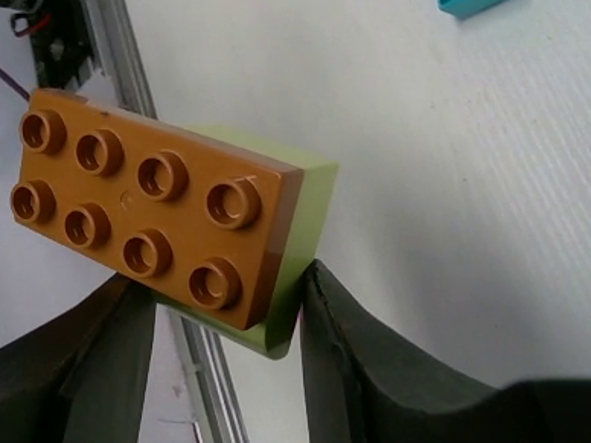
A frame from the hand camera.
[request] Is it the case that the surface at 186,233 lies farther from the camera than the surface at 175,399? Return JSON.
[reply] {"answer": true}
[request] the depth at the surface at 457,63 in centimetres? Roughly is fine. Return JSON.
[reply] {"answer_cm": 27}
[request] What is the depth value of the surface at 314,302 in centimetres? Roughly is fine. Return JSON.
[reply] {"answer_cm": 12}
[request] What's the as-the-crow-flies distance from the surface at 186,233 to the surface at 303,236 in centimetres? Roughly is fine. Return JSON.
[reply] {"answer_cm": 3}
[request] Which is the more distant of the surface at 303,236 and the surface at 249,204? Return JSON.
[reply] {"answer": "surface at 303,236"}
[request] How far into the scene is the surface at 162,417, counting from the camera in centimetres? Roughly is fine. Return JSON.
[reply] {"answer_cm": 6}
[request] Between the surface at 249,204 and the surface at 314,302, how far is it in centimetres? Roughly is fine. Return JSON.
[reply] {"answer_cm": 3}
